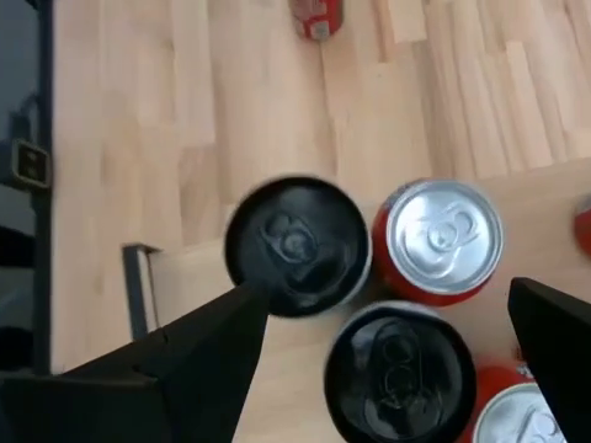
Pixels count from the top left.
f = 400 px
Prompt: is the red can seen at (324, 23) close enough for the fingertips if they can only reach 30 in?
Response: yes

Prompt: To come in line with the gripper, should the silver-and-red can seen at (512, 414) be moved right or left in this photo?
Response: left

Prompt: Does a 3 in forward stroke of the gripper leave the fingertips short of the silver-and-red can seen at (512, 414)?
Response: no

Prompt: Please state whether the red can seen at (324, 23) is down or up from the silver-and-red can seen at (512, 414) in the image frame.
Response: up

